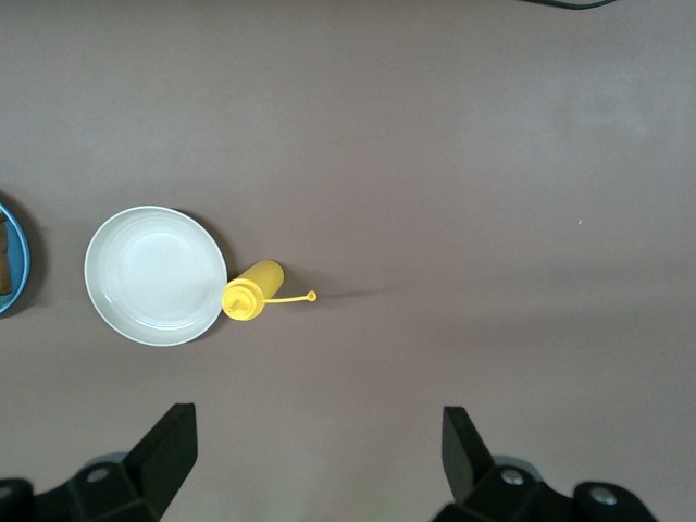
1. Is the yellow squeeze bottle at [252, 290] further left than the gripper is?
Yes.
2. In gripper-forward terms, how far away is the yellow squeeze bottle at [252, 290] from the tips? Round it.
Still 0.28 m.
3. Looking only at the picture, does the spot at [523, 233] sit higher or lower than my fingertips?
The spot at [523, 233] is higher in the picture.
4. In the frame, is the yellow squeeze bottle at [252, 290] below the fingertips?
No.
